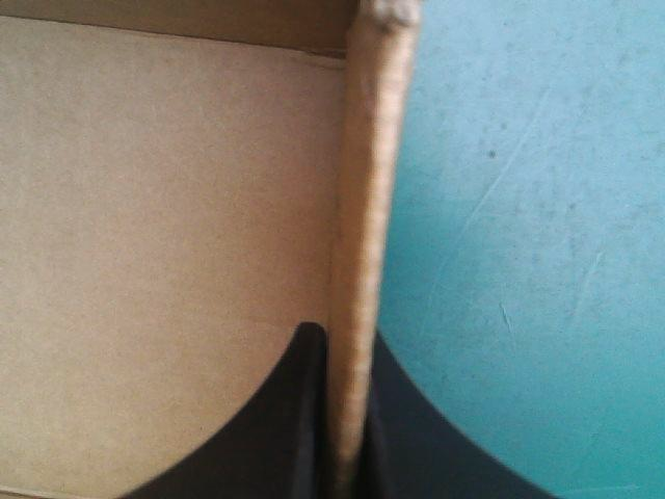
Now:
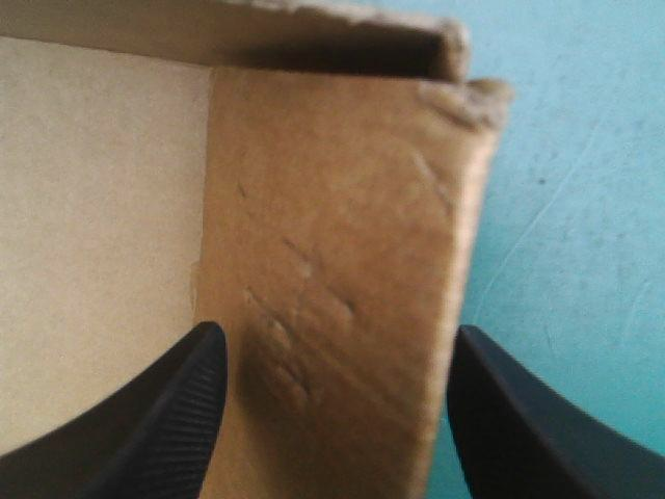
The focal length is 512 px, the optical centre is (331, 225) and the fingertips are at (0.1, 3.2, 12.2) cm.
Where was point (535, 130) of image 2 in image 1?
[484, 101]
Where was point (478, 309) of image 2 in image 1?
[432, 288]
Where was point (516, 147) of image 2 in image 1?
[466, 119]
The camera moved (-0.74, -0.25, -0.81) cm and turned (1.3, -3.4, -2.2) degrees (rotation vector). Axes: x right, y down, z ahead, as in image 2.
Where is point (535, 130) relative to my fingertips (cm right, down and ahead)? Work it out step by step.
Same point in image 1: (484, 101)
Lens distortion: small
Without the rotation = (484, 101) rotated by (-1.3, 3.4, 2.2) degrees = (521, 118)
Disparity in x = 521 - 535 = -14 px
Pixels from centre = 521 - 331 = 190 px
Depth = (focal length * move right - pixels from centre * move ahead) / disparity = (512 * (-0.74) - 190 * (-0.81)) / (-14) = (-378.88 - (-153.9)) / (-14) = -224.98 / (-14) = 16.1 cm
Right of the camera = (x - centre x) * depth / focal length = (535 - 331) * 16.1 / 512 = 6.4 cm
Down from the camera = (y - centre y) * depth / focal length = (130 - 225) * 16.1 / 512 = -3.0 cm
Offset = (right, down, depth) - fingertips = (6.4, -3.0, 16.1) - (0.1, 3.2, 12.2) = (6.3, -6.2, 3.9) cm
Between the fingers? no
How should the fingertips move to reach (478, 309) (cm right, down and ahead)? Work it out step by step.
Same point in image 1: (432, 288)
Lens distortion: small
Without the rotation = (432, 288) rotated by (-1.3, 3.4, 2.2) degrees = (462, 305)
Disparity in x = 462 - 478 = -16 px
Pixels from centre = 462 - 331 = 131 px
Depth = (focal length * move right - pixels from centre * move ahead) / disparity = (512 * (-0.74) - 131 * (-0.81)) / (-16) = (-378.88 - (-106.11)) / (-16) = -272.77 / (-16) = 17.0 cm
Right of the camera = (x - centre x) * depth / focal length = (478 - 331) * 17.0 / 512 = 4.9 cm
Down from the camera = (y - centre y) * depth / focal length = (309 - 225) * 17.0 / 512 = 2.8 cm
Offset = (right, down, depth) - fingertips = (4.9, 2.8, 17.0) - (0.1, 3.2, 12.2) = (4.8, -0.4, 4.8) cm
Between the fingers? no
